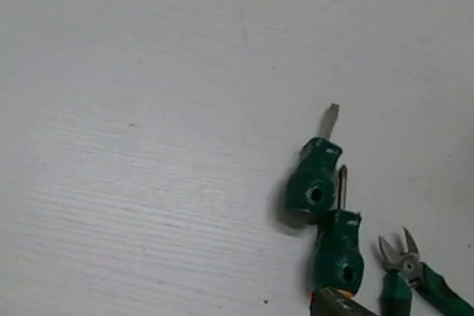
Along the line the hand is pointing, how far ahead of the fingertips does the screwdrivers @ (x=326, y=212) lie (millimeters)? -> 178
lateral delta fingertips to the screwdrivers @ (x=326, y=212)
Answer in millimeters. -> 111 right
